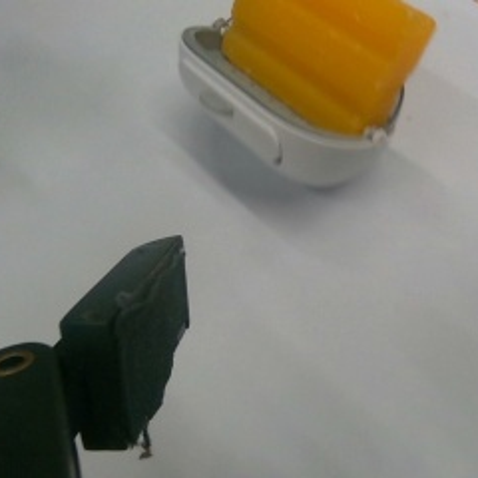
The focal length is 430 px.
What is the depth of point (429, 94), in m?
0.289
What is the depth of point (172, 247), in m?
0.091
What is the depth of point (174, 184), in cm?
26.0
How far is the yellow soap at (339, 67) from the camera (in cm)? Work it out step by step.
True span ≈ 9.8 cm
Opposite edges: (239, 67), (413, 67)
Span in the image = 413 − 239 = 174 px
Depth = focal length × true span ÷ span in the image = 430 × 9.8 ÷ 174 = 24.2 cm
